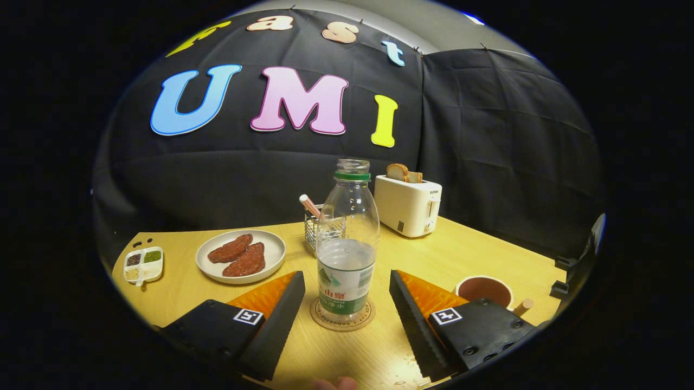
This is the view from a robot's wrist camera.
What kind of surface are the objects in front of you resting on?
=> They are resting on a light yellowish wooden table.
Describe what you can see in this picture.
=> A gripper's two jaws are on either side of a clear plastic bottle on a table, with a plate of reddish-brown food, a toaster holding bread, and colorful letters on a black curtain behind.
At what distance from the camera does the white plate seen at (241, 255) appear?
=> 30 centimeters
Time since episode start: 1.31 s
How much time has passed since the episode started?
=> 1.31 seconds have passed since the episode started.
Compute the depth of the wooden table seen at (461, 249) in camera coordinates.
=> 40 centimeters
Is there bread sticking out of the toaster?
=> Yes, there is.
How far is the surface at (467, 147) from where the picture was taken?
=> 85 centimeters
